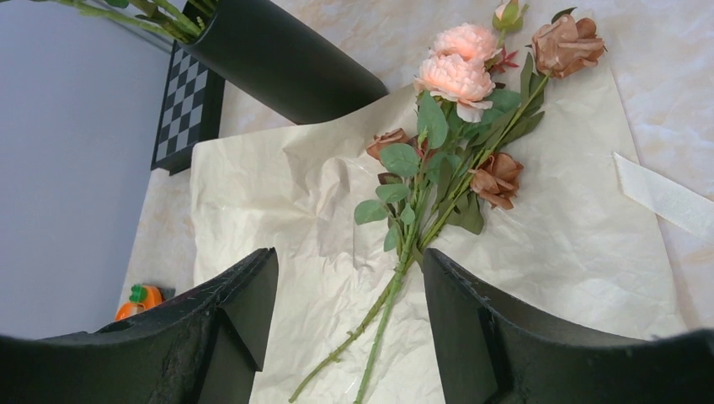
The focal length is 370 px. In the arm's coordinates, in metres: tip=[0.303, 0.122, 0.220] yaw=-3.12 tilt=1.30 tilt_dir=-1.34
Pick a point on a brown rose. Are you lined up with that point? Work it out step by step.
Brown rose: at (568, 46)
Spot straight below the gripper: (497, 299)
Offset right in the image: about 0.094 m
Offset up in the image: about 0.167 m
Image right, in the arm's axes = (cos(yaw), sin(yaw)) = (cos(-3.12), sin(-3.12)) = (-1.000, -0.022)
Image up, in the arm's axes = (-sin(yaw), cos(yaw)) = (0.022, -1.000)
Move = offset right * image right + offset up * image up = 0.094 * (-1.000, -0.022) + 0.167 * (0.022, -1.000) = (-0.090, -0.169) m
New position = tip + move = (0.303, 0.122) + (-0.090, -0.169) = (0.213, -0.047) m
Distance to move = sqrt((-0.090)^2 + (-0.169)^2) = 0.191 m
Lined up (within 0.02 m)? 0.191 >= 0.02, so no
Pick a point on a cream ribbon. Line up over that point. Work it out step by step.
Cream ribbon: at (673, 201)
Spot straight below the gripper: (497, 299)
Offset right in the image: about 0.129 m
Offset up in the image: about 0.057 m
Image right, in the arm's axes = (cos(yaw), sin(yaw)) = (cos(-3.12), sin(-3.12)) = (-1.000, -0.022)
Image up, in the arm's axes = (-sin(yaw), cos(yaw)) = (0.022, -1.000)
Move = offset right * image right + offset up * image up = 0.129 * (-1.000, -0.022) + 0.057 * (0.022, -1.000) = (-0.128, -0.060) m
New position = tip + move = (0.303, 0.122) + (-0.128, -0.060) = (0.175, 0.062) m
Distance to move = sqrt((-0.128)^2 + (-0.060)^2) = 0.141 m
Already lined up (within 0.02 m)? 0.141 >= 0.02, so no
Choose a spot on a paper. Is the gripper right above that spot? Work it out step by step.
Paper: at (568, 250)
Spot straight below the gripper: (497, 299)
Offset right in the image: about 0.060 m
Offset up in the image: about 0.033 m
Image right, in the arm's axes = (cos(yaw), sin(yaw)) = (cos(-3.12), sin(-3.12)) = (-1.000, -0.022)
Image up, in the arm's axes = (-sin(yaw), cos(yaw)) = (0.022, -1.000)
Move = offset right * image right + offset up * image up = 0.060 * (-1.000, -0.022) + 0.033 * (0.022, -1.000) = (-0.059, -0.034) m
New position = tip + move = (0.303, 0.122) + (-0.059, -0.034) = (0.244, 0.088) m
Distance to move = sqrt((-0.059)^2 + (-0.034)^2) = 0.068 m
Lined up (within 0.02 m)? 0.068 >= 0.02, so no
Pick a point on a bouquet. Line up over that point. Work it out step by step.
Bouquet: at (450, 177)
Spot straight below the gripper: (497, 299)
Offset right in the image: about -0.024 m
Offset up in the image: about 0.113 m
Image right, in the arm's axes = (cos(yaw), sin(yaw)) = (cos(-3.12), sin(-3.12)) = (-1.000, -0.022)
Image up, in the arm's axes = (-sin(yaw), cos(yaw)) = (0.022, -1.000)
Move = offset right * image right + offset up * image up = -0.024 * (-1.000, -0.022) + 0.113 * (0.022, -1.000) = (0.026, -0.112) m
New position = tip + move = (0.303, 0.122) + (0.026, -0.112) = (0.329, 0.010) m
Distance to move = sqrt(0.026^2 + (-0.112)^2) = 0.115 m
Already lined up (within 0.02 m)? 0.115 >= 0.02, so no
